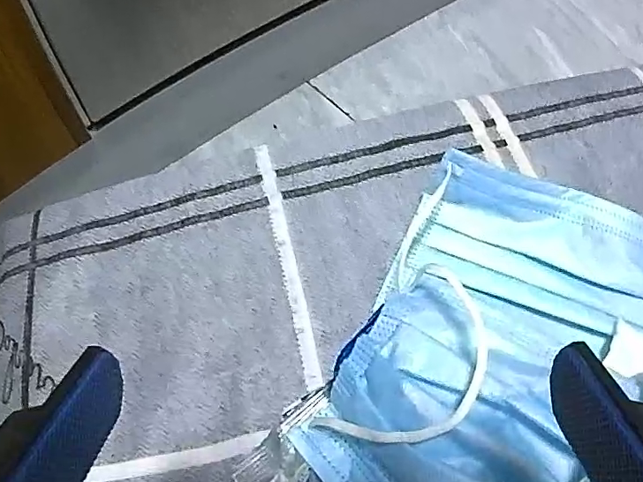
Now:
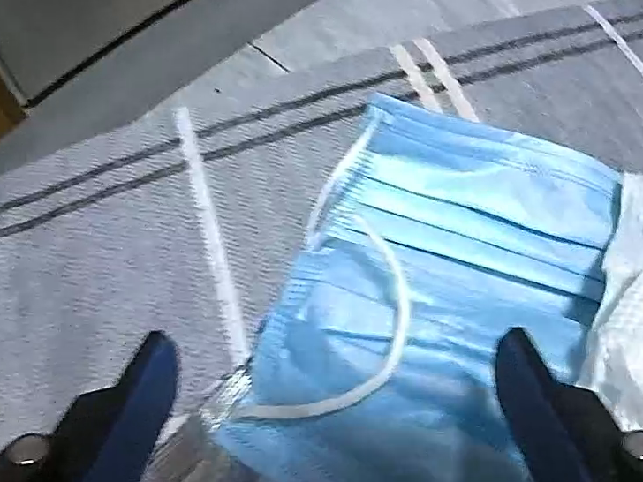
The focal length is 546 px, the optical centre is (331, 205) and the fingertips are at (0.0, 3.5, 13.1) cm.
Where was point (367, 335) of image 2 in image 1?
[438, 382]
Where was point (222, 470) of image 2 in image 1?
out of view
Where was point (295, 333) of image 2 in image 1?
[375, 366]
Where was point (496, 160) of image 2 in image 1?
[552, 213]
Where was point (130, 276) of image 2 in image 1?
[211, 301]
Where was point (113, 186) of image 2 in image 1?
[196, 216]
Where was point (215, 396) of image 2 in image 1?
[295, 415]
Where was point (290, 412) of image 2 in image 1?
[365, 434]
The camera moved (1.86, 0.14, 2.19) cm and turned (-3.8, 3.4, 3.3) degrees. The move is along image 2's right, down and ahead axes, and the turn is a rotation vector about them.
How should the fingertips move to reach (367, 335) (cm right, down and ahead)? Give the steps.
Same point in image 1: (438, 382)
Lens distortion: too large to triangulate
Depth by eye ≈ 16.1 cm
Right of the camera = (x − centre x) × depth / focal length = (367 − 331) × 16.1 / 546 = 1.1 cm
Down from the camera = (y − centre y) × depth / focal length = (335 − 205) × 16.1 / 546 = 3.8 cm
From the fingertips = (right, down, depth) − fingertips = (1.1, 3.8, 16.1) − (0.0, 3.5, 13.1) = (1.1, 0.3, 3.0) cm
Is that point where the fingertips would close? no
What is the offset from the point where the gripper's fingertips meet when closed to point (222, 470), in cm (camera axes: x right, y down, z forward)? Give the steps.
Same point in image 1: out of view, so can't triangulate
Depth by eye ≈ 15.9 cm
Right of the camera ≈ -3.5 cm
Down from the camera ≈ 8.6 cm
From the fingertips = (right, down, depth) − fingertips = (-3.5, 8.6, 15.9) − (0.0, 3.5, 13.1) = (-3.5, 5.1, 2.8) cm
Is that point where the fingertips would close? no
